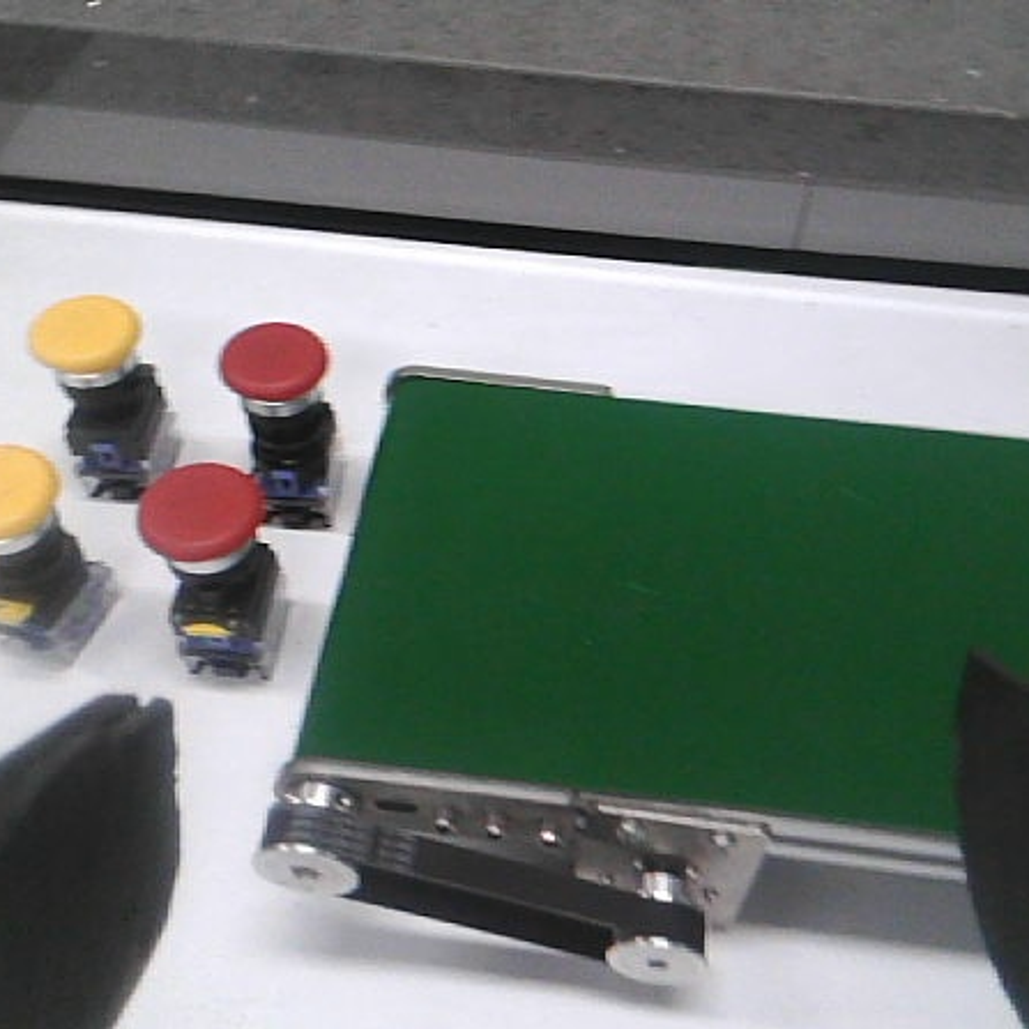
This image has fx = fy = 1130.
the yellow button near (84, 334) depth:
398 millimeters.
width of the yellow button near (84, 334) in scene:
36 millimeters.
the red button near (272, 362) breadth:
36 millimeters.
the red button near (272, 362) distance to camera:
394 millimeters.
